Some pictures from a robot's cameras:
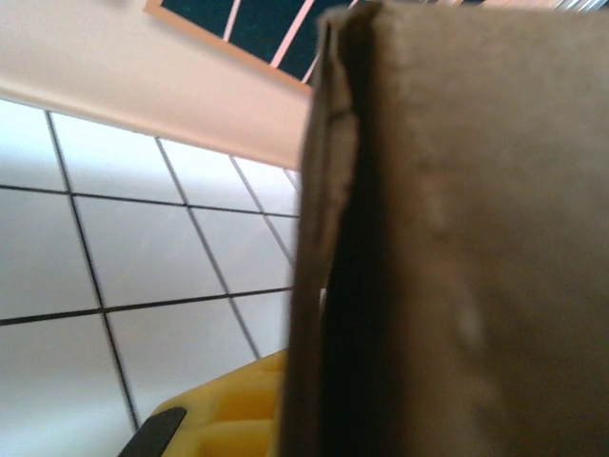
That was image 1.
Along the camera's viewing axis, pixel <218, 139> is 19.0 in out.
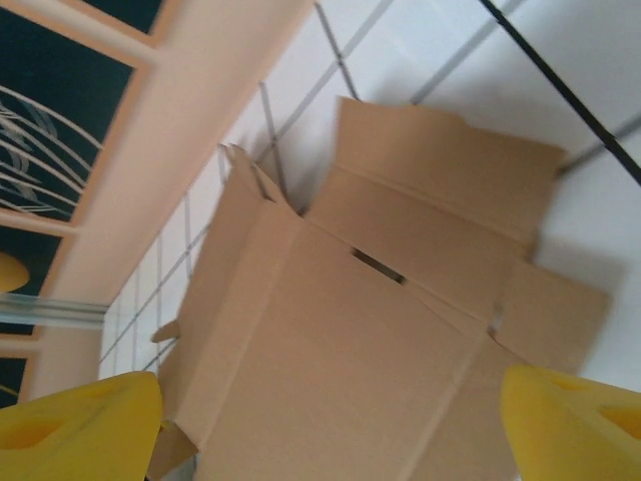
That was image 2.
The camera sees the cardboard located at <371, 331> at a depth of 8.8 in.
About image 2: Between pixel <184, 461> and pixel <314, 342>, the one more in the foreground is pixel <314, 342>.
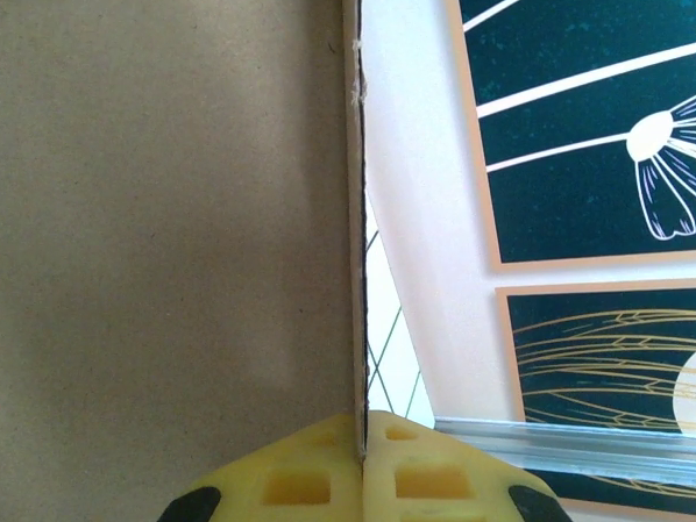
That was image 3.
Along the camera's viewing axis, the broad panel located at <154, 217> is 4.7 in out.
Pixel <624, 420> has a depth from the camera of 21.7 in.
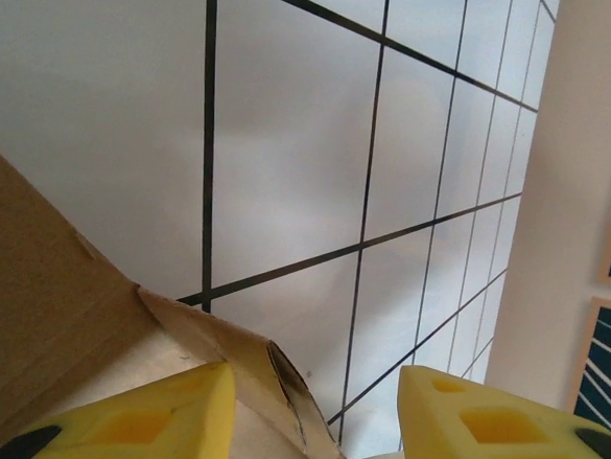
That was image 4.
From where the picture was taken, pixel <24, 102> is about 3.5 in away.
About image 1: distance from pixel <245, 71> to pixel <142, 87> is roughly 4.5 in
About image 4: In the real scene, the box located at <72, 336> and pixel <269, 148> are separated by 3.4 in, point to point.
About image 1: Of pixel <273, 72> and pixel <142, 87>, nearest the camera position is pixel <142, 87>.
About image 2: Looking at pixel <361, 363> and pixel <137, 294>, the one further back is pixel <137, 294>.
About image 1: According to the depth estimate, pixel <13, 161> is 10.4 in from the camera.
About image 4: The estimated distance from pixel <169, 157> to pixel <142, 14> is 1.4 in.
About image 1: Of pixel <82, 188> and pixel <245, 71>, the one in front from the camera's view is pixel <82, 188>.
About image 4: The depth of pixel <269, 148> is 5.9 in.
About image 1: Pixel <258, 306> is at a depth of 12.7 in.
